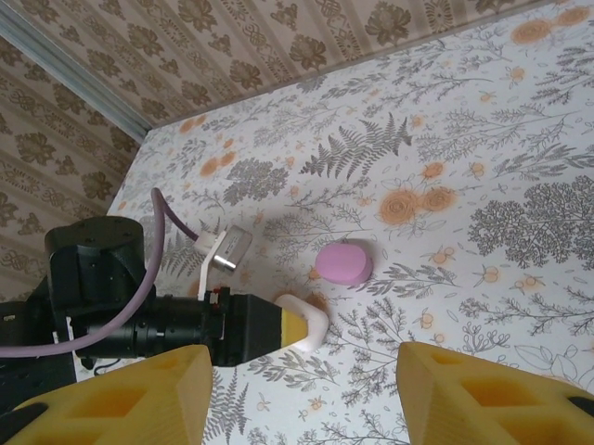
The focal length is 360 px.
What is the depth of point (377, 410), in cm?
31.2
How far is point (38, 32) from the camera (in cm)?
71.0
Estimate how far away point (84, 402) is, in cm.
6.6
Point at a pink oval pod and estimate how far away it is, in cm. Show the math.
Pixel: (345, 264)
Edges: (316, 264), (371, 264)
Size in pixels = 371 - 316 = 55 px
Actual size ≈ 6.0 cm
Depth = focal length × actual size / size in pixels = 360 × 6.0 / 55 = 39.3 cm
